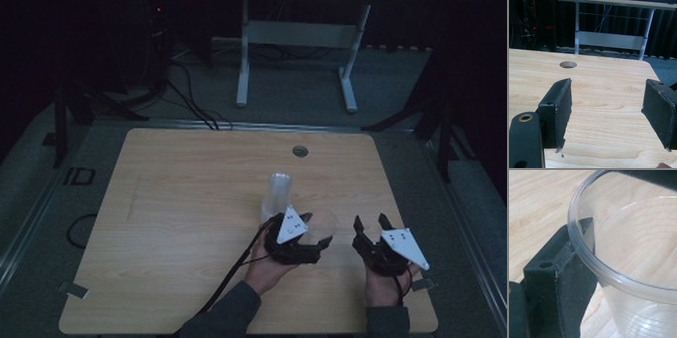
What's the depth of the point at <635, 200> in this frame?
Approximately 0.123 m.

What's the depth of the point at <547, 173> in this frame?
Approximately 0.455 m.

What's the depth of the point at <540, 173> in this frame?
Approximately 0.456 m.

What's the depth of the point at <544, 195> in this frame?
Approximately 0.398 m.

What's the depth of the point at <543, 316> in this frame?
Approximately 0.080 m.

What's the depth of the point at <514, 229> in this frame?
Approximately 0.341 m.

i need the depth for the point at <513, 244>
Approximately 0.319 m.

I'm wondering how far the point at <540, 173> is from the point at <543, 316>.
Approximately 0.409 m.

